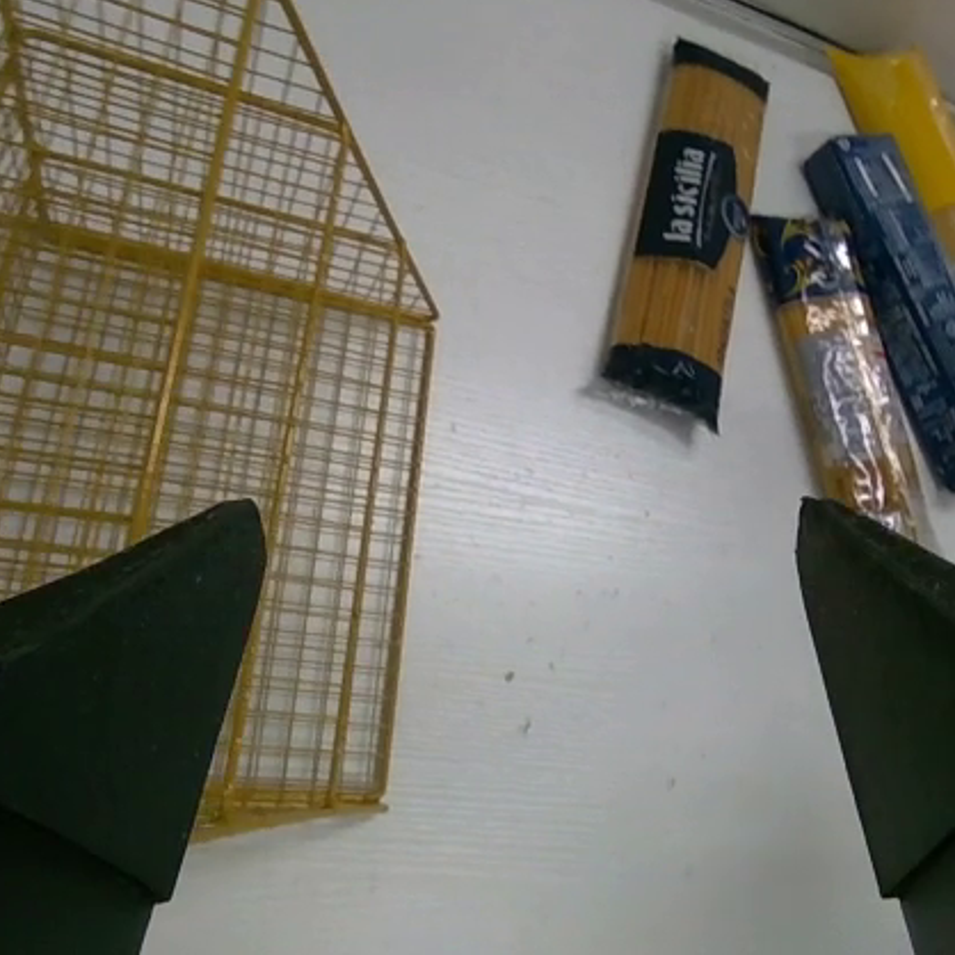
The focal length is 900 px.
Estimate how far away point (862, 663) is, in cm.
11.9
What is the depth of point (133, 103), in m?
0.468
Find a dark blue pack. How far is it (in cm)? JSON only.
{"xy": [951, 389], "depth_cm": 62.7}
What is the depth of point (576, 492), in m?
0.515
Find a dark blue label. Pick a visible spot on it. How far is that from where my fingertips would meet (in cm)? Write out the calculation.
Where the fingertips would meet: at (524, 517), depth ~ 14.9 cm
Dark blue label: at (693, 213), depth ~ 57.2 cm
Ahead = object depth - fingertip depth = 57.2 - 14.9 = 42.3 cm
Right of the fingertips ~ 9.1 cm
Down from the fingertips ~ -14.8 cm
Distance = sqrt(ahead**2 + right**2 + down**2) = sqrt(42.3**2 + 9.1**2 + (-14.8)**2) = 45.7 cm
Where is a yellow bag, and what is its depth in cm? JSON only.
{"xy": [889, 87], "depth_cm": 70.7}
